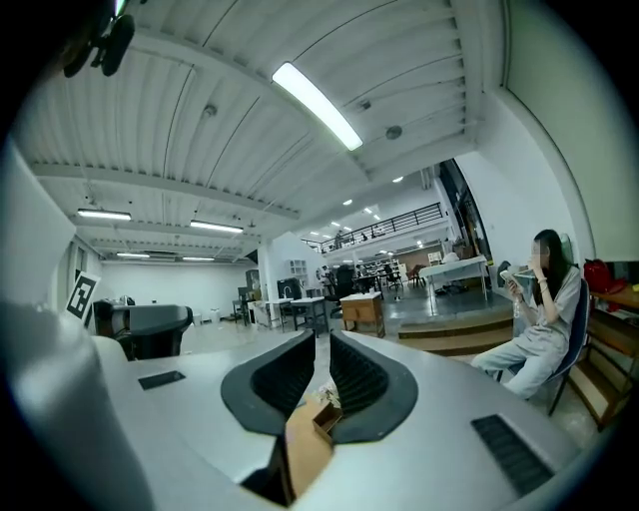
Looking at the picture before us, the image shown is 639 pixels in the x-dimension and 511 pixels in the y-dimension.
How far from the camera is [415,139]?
5.561ft

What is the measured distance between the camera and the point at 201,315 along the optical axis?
448.3 cm

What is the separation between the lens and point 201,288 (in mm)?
4749

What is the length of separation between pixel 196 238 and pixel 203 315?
306.2cm

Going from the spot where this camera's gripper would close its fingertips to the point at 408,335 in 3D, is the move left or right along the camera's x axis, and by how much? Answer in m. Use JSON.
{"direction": "right", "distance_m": 1.208}

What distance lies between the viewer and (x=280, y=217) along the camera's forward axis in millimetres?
3566

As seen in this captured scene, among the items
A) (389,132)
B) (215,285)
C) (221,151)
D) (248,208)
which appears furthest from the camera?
(215,285)

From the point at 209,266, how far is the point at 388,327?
6.405 meters

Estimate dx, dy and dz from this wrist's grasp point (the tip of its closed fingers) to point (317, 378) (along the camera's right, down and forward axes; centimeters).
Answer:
(-5.6, 138.6, 135.5)

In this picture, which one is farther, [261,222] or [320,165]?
[261,222]

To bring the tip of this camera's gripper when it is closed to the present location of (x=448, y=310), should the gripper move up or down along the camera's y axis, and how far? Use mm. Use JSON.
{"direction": "down", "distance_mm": 830}

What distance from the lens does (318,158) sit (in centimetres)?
200.1

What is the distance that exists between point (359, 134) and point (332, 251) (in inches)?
158.20

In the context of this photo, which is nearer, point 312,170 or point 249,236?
point 312,170

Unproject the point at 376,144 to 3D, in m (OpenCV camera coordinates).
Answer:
(0.795, -1.629, 1.824)

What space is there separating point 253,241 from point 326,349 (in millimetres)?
3730

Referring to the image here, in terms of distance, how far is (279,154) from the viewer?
1793 mm

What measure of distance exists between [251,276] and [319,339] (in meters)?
3.627

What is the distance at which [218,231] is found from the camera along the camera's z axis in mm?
3501

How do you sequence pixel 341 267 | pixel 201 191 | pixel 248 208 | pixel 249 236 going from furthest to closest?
pixel 249 236, pixel 341 267, pixel 248 208, pixel 201 191

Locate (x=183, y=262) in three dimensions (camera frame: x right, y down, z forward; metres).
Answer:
(-5.150, 0.272, 4.374)

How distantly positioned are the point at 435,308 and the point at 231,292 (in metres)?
6.665

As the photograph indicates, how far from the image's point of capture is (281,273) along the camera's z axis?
455.1 cm

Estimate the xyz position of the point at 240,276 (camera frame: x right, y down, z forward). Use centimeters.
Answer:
(-348.8, 90.6, 586.5)

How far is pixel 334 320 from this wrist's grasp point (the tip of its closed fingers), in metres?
3.200

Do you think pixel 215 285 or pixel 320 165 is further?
pixel 215 285

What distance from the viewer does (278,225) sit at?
4025mm
